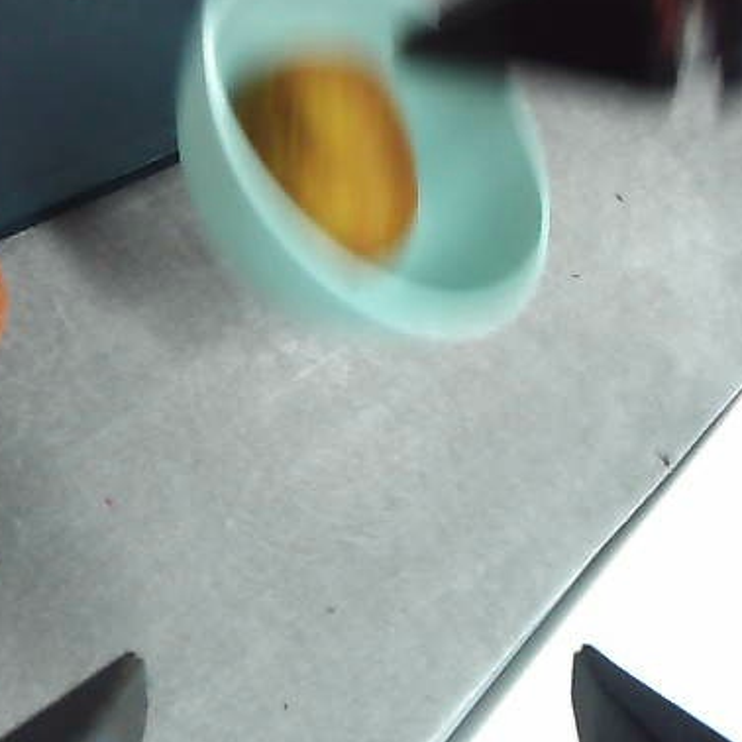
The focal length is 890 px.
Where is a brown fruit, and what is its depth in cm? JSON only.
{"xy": [322, 124], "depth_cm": 30.8}
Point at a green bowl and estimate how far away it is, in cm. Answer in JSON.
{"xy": [468, 267], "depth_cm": 33.2}
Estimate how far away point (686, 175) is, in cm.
55.0
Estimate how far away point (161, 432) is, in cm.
33.7
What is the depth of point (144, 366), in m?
0.343
